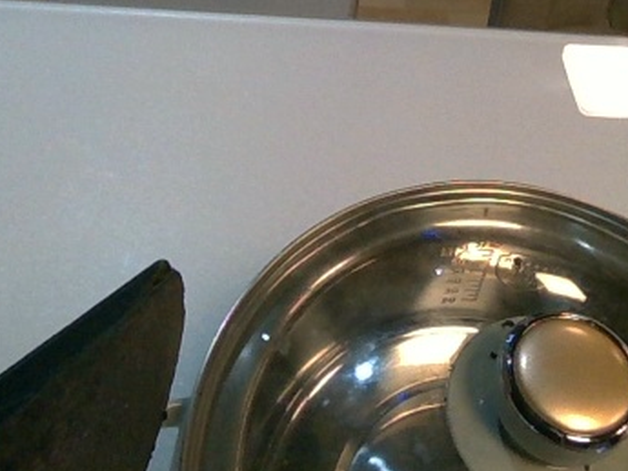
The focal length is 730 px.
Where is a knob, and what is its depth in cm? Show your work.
Location: (570, 379)
Opposite edges: (571, 313), (571, 466)
Span in the image = 466 − 313 = 153 px
True span ≈ 4.6 cm
Distance = focal length × true span ÷ span in the image = 730 × 4.6 ÷ 153 = 21.9 cm
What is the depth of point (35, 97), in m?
0.552
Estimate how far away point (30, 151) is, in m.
0.515
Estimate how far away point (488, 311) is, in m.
0.352
